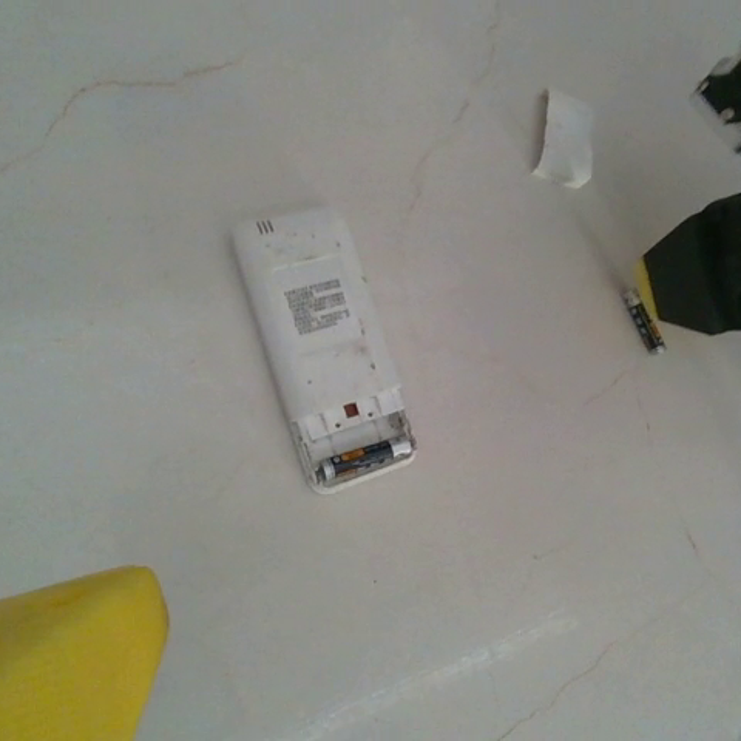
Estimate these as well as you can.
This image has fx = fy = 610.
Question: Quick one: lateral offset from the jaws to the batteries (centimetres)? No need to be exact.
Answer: 5 centimeters to the left

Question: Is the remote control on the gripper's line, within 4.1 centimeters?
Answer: no

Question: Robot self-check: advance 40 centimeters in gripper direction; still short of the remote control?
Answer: no

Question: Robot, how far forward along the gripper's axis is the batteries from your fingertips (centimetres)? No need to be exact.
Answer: 16 centimeters

